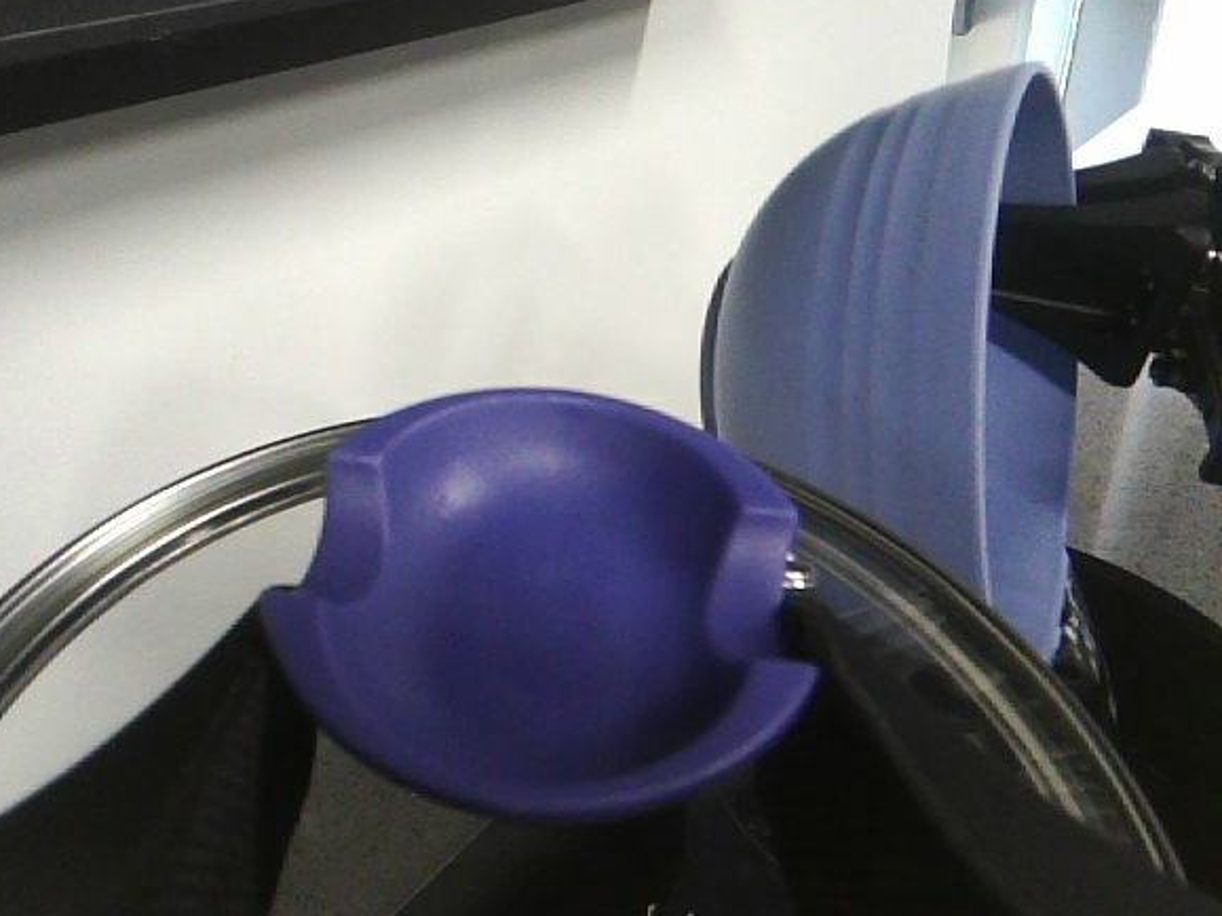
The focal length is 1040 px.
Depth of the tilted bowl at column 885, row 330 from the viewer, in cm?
Approximately 21.5 centimeters.
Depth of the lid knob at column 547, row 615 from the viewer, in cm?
Approximately 11.6 centimeters.
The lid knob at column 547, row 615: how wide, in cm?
About 5.5 centimeters, judging by the image.
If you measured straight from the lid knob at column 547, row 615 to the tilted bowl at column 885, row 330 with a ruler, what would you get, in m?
Straight line: 0.126 meters.
